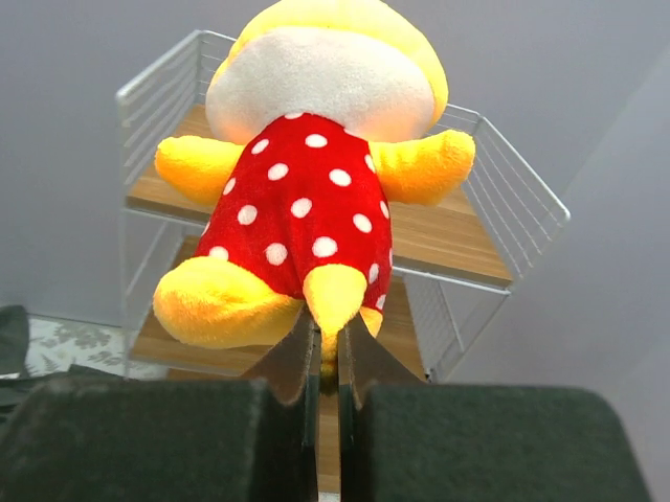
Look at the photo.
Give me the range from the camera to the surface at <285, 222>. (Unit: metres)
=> 0.141 m
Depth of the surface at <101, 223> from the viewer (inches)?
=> 21.8 in
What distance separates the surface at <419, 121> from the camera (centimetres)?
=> 17.5 cm
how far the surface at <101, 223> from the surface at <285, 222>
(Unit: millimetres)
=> 513 mm
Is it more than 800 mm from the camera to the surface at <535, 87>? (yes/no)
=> No
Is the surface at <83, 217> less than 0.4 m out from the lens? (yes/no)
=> No
